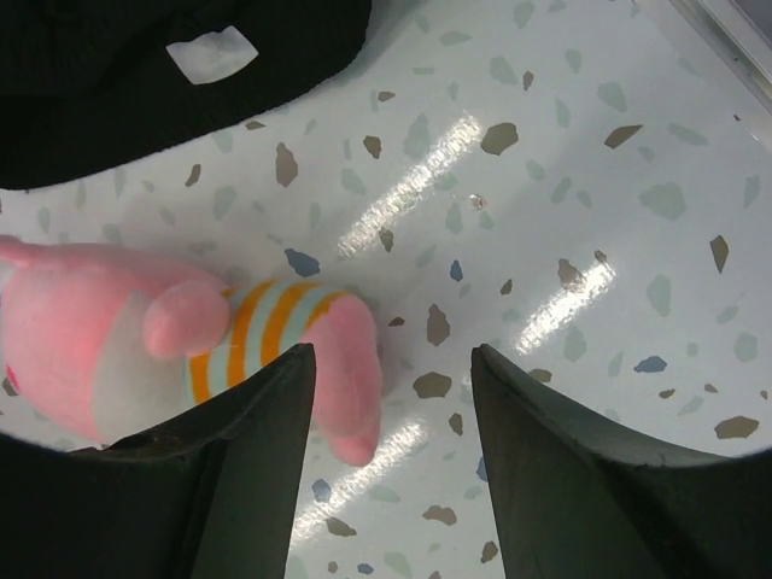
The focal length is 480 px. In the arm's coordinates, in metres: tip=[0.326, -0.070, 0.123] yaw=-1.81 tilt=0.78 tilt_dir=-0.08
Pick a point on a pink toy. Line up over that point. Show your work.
Pink toy: pixel (122, 338)
Spot straight below the gripper: (424, 307)
Offset right in the picture ≈ -0.117 m
Offset up in the picture ≈ -0.005 m
Picture right, in the arm's axes = (cos(yaw), sin(yaw)) = (cos(-1.81), sin(-1.81)) = (-0.237, -0.972)
Picture up, in the arm's axes = (-sin(yaw), cos(yaw)) = (0.972, -0.237)
Move = offset right * picture right + offset up * picture up = -0.117 * (-0.237, -0.972) + (-0.005) * (0.972, -0.237) = (0.023, 0.115) m
Goal = tip + move = (0.326, -0.070) + (0.023, 0.115) = (0.349, 0.045) m
Distance to move = sqrt(0.023^2 + 0.115^2) = 0.117 m
Lined up already (within 0.02 m)? 0.117 >= 0.02, so no
